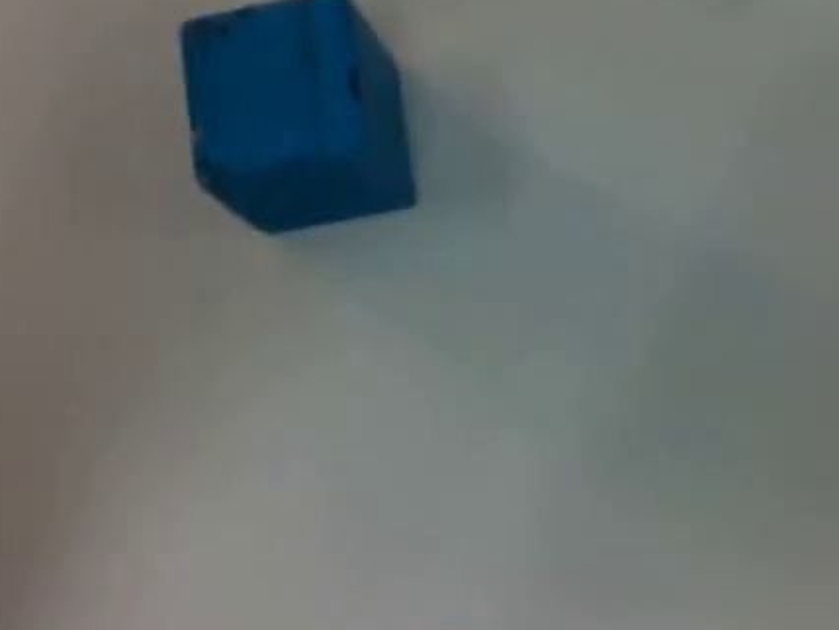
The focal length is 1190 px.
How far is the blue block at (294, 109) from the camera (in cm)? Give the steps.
Physical size ≈ 6.4 cm
Endpoints: (274, 3), (316, 224)
Size in the image = √((316 − 274)² + (224 − 3)²) = 225 px
Distance from the camera = focal length × physical size ÷ size in the image = 1190 × 6.4 ÷ 225 = 33.8 cm
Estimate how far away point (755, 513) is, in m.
0.34
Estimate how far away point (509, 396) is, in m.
0.35
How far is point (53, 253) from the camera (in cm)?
38.2
